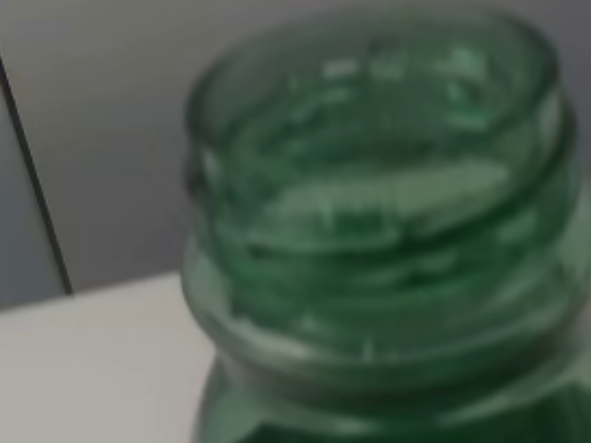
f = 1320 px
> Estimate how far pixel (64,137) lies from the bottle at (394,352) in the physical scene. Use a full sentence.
As the crow flies, the bottle at (394,352) to pixel (64,137) is 508 millimeters.
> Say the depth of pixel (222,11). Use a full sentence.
Pixel (222,11) lies at roughly 600 millimeters from the camera.
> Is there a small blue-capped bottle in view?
nope
